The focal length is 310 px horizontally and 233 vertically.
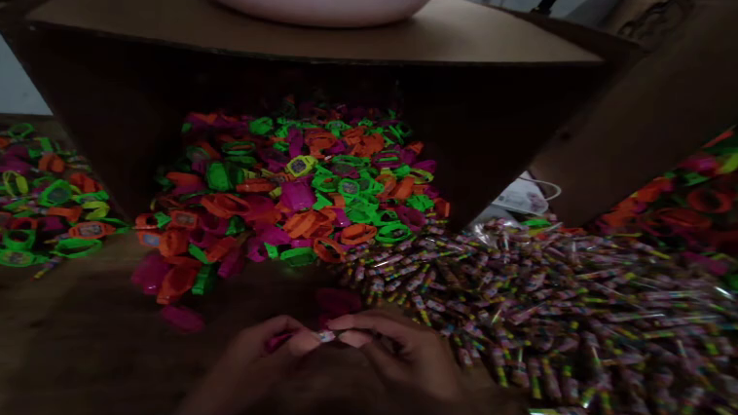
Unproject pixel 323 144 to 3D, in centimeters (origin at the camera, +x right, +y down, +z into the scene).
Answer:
(-9.1, -16.1, 59.8)

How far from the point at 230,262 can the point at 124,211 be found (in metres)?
0.19

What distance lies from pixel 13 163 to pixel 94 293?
1.525 ft

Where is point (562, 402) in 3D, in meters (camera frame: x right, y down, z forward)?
(0.212, 0.293, 0.380)

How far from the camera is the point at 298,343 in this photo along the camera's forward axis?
9.05 inches

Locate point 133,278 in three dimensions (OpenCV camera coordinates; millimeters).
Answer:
(-321, 128, 352)

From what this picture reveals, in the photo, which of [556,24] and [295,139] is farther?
[295,139]

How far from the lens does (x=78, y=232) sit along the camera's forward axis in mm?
374

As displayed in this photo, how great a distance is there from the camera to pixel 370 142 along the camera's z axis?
0.63m

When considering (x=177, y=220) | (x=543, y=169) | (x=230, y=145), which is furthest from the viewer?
(x=543, y=169)

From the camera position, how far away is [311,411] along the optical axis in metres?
0.30

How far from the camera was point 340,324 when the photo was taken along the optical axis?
0.26 metres

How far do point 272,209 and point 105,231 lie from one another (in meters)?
0.27

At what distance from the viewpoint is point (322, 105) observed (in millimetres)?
761

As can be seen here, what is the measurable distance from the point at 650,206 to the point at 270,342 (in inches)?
29.29

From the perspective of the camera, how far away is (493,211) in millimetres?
697

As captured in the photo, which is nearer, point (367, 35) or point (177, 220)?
point (367, 35)

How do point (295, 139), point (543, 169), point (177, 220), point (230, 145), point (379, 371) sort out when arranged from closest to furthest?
point (379, 371) → point (177, 220) → point (230, 145) → point (295, 139) → point (543, 169)

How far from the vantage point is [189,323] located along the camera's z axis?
1.081 ft

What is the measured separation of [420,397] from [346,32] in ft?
1.56

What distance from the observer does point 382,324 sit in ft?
0.82

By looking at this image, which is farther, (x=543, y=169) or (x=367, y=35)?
(x=543, y=169)

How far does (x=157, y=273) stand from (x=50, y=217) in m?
0.23
